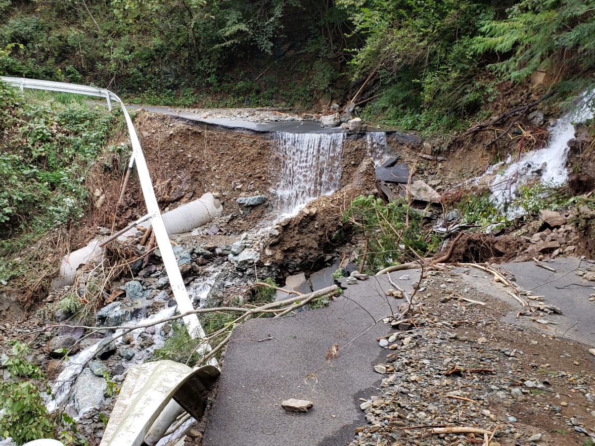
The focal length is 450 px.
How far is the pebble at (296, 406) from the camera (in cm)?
307.6
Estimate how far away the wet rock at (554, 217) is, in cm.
619.5
